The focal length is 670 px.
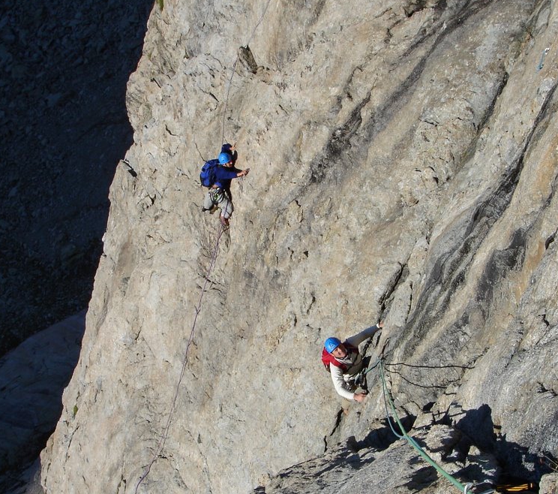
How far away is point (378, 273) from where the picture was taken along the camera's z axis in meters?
10.7

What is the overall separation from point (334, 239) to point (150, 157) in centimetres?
603

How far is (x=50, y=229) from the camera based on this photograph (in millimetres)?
33827

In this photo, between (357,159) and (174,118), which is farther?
(174,118)

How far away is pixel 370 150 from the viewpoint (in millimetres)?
11030

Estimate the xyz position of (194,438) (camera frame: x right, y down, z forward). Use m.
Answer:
(-1.76, 4.00, 13.92)

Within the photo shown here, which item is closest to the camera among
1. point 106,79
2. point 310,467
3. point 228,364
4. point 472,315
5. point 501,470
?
point 501,470

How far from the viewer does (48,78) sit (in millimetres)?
38211

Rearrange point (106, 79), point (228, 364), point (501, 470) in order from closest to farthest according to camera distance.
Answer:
point (501, 470) < point (228, 364) < point (106, 79)

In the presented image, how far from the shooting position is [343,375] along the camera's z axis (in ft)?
34.2

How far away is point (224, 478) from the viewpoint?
42.7 ft

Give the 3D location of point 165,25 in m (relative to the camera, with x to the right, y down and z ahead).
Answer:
(-2.52, -4.92, 15.37)

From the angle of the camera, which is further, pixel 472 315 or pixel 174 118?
pixel 174 118

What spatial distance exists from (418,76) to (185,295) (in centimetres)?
670

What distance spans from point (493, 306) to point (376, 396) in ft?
8.49

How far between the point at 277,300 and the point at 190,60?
19.0ft

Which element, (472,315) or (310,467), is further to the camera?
(310,467)

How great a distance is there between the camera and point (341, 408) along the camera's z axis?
10987 mm

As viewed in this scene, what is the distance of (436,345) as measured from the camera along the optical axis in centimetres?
899

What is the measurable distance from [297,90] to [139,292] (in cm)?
617

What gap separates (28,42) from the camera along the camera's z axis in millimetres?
39581

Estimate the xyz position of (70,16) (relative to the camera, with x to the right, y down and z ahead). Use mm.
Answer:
(-11784, -13072, 39490)

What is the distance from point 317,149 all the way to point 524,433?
21.4 ft
